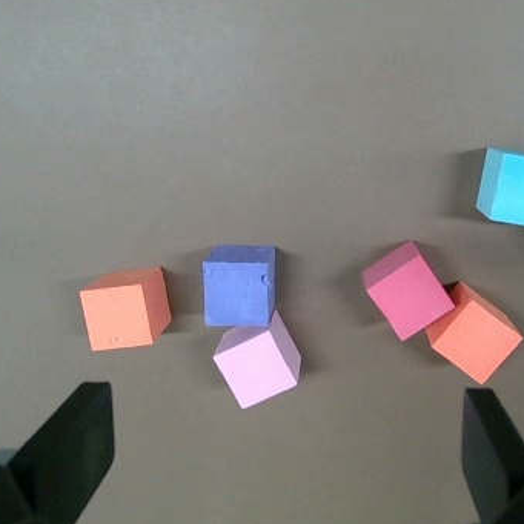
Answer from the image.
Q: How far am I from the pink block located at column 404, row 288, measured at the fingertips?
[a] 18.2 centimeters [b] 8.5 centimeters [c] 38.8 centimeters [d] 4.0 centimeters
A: c
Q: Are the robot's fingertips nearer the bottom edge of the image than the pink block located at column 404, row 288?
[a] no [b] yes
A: b
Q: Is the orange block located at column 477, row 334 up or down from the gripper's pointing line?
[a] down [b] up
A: a
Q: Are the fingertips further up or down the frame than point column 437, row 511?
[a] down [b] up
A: b
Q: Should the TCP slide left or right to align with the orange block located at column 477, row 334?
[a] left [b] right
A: b
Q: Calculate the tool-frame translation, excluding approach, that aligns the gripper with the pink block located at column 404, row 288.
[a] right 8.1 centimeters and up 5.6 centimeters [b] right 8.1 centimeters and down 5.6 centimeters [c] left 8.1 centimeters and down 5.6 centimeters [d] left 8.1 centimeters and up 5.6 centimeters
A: b
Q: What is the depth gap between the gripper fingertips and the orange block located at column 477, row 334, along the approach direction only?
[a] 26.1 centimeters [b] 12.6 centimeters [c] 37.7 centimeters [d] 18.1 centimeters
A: c
